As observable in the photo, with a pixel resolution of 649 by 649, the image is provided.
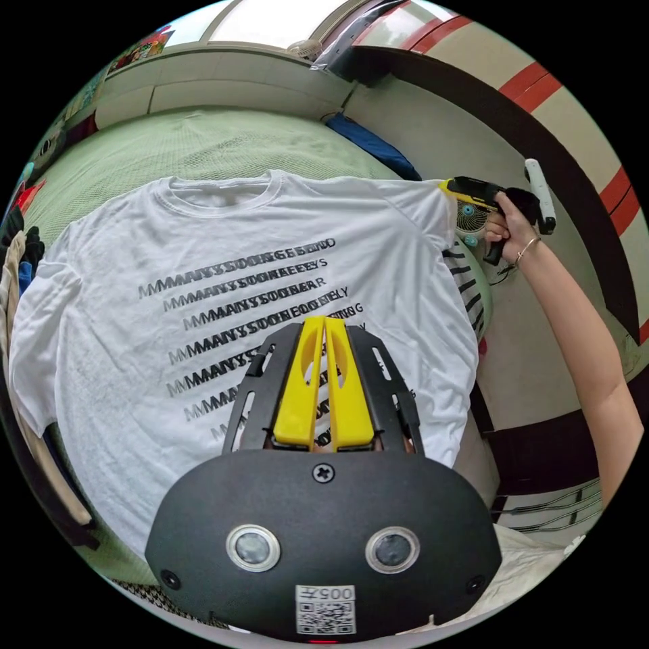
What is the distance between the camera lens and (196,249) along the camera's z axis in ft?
0.656

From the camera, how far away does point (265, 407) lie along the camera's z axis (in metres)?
0.070

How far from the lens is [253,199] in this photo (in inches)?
10.65

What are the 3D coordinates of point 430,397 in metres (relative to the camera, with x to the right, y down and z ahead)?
(0.159, 0.105, 0.254)

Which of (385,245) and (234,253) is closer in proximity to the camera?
(234,253)

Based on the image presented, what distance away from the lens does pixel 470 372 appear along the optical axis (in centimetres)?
27.9

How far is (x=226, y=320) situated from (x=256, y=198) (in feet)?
0.777

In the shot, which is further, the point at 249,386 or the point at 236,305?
the point at 236,305

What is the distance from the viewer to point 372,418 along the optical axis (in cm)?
6.9

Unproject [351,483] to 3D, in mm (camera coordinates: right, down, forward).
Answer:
(7, 45, 44)

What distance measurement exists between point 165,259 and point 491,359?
5.263ft

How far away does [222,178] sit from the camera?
26.1 cm

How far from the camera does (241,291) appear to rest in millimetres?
209

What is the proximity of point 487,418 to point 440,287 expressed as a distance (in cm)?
161.4

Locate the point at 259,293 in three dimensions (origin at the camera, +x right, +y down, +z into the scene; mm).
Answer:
(-82, -44, 218)

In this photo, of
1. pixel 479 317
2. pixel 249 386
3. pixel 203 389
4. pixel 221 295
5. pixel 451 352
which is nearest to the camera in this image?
pixel 249 386

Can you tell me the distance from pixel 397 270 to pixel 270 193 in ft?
0.901

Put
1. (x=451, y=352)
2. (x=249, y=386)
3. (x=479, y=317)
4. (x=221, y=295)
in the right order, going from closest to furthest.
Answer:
1. (x=249, y=386)
2. (x=221, y=295)
3. (x=451, y=352)
4. (x=479, y=317)

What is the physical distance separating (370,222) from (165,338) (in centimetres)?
36.3

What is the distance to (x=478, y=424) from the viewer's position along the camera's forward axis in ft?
3.880

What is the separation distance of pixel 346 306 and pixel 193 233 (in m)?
0.240

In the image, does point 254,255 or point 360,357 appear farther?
point 254,255

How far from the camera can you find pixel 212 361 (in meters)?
0.171
